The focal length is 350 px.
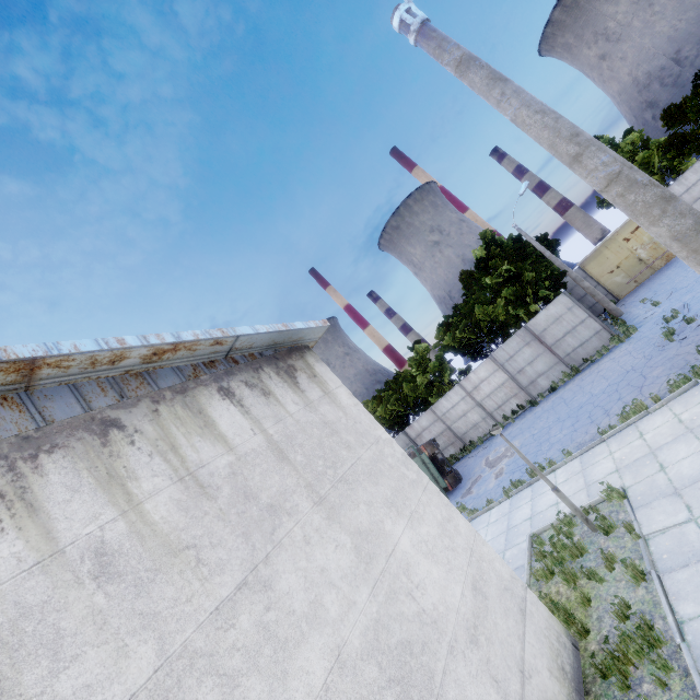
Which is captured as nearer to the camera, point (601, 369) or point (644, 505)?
point (644, 505)

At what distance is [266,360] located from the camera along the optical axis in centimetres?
692

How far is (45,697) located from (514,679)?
5.89 m

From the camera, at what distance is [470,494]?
16922 millimetres

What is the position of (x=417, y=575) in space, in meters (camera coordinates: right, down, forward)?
(1.05, 3.54, 5.48)

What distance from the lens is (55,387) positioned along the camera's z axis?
4.21 meters

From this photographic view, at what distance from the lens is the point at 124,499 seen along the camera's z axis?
3.83m

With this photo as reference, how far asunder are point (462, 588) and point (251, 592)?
12.3ft

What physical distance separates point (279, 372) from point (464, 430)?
2009 centimetres

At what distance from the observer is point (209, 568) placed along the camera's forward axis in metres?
3.87

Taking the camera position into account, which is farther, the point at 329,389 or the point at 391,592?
the point at 329,389

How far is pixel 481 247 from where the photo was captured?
107ft

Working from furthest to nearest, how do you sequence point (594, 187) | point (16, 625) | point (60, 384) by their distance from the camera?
point (60, 384) → point (594, 187) → point (16, 625)

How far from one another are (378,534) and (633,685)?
452cm

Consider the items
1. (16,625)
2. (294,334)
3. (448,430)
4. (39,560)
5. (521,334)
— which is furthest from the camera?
(448,430)

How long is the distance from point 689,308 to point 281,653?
1980cm

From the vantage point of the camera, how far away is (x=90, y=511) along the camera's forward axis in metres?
3.58

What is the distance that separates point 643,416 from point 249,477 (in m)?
12.4

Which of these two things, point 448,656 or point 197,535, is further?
point 448,656

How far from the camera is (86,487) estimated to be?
3.71 meters

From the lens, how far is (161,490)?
13.5ft

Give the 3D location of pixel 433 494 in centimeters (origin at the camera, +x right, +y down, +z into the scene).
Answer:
(171, 296, 714)

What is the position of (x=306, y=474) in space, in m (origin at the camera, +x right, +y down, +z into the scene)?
(-0.69, 1.98, 5.57)
